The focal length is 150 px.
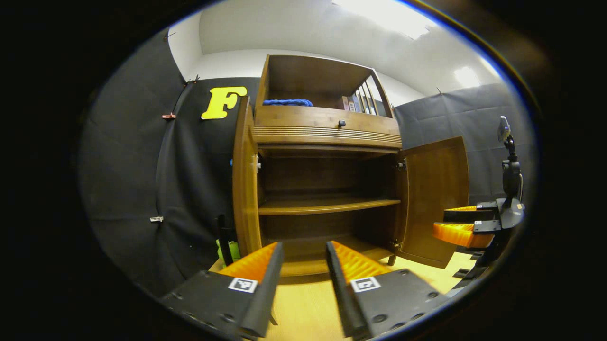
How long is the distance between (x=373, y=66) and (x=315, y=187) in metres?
2.549

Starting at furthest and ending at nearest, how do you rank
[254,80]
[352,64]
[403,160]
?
1. [254,80]
2. [352,64]
3. [403,160]

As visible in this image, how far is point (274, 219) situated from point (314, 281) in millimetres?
402

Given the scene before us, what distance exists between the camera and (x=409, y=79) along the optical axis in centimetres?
180.0

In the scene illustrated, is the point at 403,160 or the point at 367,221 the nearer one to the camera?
the point at 403,160

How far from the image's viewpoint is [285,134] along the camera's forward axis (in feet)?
1.505

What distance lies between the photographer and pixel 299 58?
0.603m

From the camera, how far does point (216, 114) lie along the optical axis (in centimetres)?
82.3

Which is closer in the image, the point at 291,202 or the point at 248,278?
the point at 248,278

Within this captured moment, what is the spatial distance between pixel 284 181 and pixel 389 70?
2.770 m

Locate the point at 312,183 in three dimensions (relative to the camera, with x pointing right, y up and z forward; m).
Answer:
(0.055, -0.066, 0.776)

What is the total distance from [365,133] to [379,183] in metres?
0.317

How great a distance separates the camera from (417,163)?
0.449 meters

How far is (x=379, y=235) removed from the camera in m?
0.635

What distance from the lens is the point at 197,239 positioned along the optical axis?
693 mm

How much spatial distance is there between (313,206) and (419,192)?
1.324ft

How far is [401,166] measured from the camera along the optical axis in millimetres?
526

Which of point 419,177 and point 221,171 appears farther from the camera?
point 221,171

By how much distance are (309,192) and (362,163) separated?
349 mm

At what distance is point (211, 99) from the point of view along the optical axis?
823 mm

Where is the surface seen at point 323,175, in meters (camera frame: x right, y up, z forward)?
(0.114, -0.023, 0.794)

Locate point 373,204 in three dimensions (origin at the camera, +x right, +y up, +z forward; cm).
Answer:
(26.1, -13.5, 49.6)

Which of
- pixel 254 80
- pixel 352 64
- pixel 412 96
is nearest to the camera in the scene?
pixel 352 64
